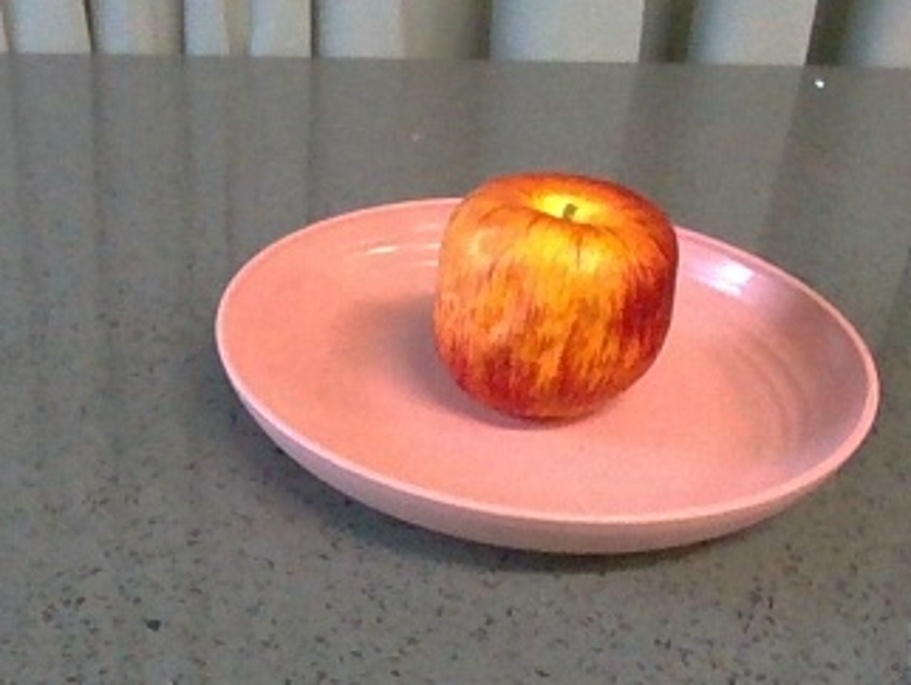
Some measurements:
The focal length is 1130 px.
> Determine whether the apple is narrower than 3 cm. Answer yes or no.
No
> What distance is the apple from the camera at (cm)?
The depth of the apple is 29.8 cm.
